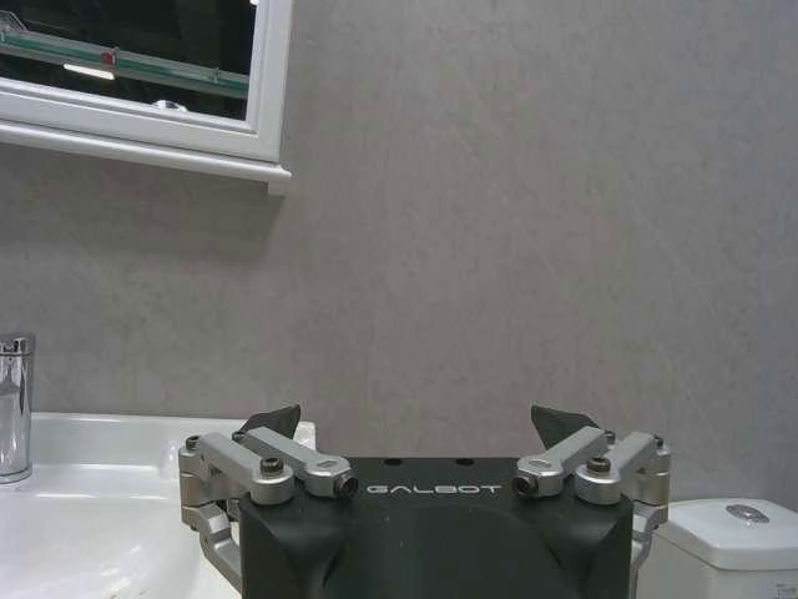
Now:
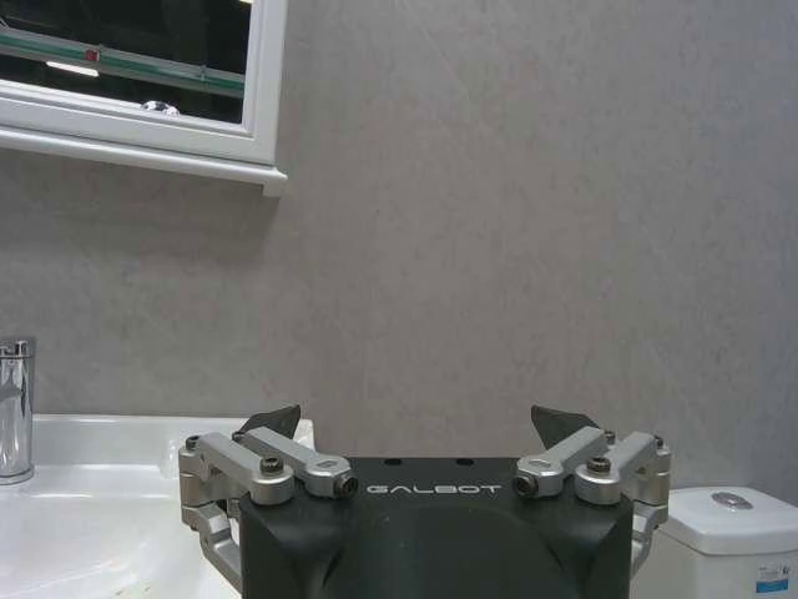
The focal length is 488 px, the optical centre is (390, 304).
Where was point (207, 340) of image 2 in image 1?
[209, 339]
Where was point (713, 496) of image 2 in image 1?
[728, 508]
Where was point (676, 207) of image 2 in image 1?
[690, 210]
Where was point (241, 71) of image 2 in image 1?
[247, 71]
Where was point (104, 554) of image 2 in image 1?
[99, 556]
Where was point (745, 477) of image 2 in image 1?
[760, 489]
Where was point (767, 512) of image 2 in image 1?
[785, 526]
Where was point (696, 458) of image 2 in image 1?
[709, 468]
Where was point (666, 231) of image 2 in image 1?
[680, 234]
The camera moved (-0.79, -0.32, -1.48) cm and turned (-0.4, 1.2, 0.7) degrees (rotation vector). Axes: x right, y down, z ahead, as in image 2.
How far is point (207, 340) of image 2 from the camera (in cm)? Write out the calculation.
In image 1: (209, 339)
Lens distortion: small
Corrected for the turn = (209, 339) rotated by (0.4, -1.2, -0.7) degrees = (198, 338)
Disparity in x = 198 − 207 = -9 px, too small to triangulate
Depth ≈ 77.9 cm
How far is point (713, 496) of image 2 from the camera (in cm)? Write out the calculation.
In image 1: (728, 508)
Lens distortion: small
Corrected for the turn = (728, 508) rotated by (0.4, -1.2, -0.7) degrees = (715, 497)
Disparity in x = 715 − 713 = 2 px, too small to triangulate
Depth ≈ 99.8 cm
